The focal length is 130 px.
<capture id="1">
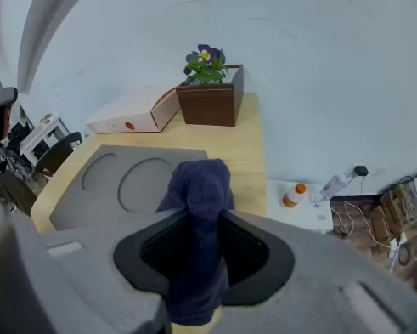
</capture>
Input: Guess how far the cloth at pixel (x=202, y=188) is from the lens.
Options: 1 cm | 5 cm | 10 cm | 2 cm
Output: 10 cm
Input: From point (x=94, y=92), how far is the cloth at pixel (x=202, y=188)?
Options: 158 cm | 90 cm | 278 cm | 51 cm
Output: 90 cm
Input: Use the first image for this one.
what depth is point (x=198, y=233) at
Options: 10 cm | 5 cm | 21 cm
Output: 10 cm
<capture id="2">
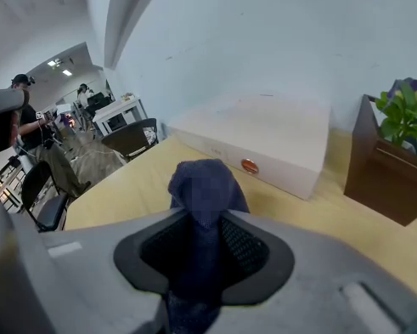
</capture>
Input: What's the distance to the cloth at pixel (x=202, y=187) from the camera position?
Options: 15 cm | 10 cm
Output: 10 cm
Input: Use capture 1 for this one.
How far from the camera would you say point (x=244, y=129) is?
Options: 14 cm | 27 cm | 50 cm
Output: 27 cm
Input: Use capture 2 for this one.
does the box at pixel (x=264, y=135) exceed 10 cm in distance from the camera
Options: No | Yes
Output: Yes
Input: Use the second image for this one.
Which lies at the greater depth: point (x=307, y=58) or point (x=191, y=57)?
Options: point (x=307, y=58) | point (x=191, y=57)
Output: point (x=191, y=57)
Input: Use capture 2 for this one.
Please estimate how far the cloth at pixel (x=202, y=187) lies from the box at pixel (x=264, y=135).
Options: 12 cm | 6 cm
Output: 12 cm
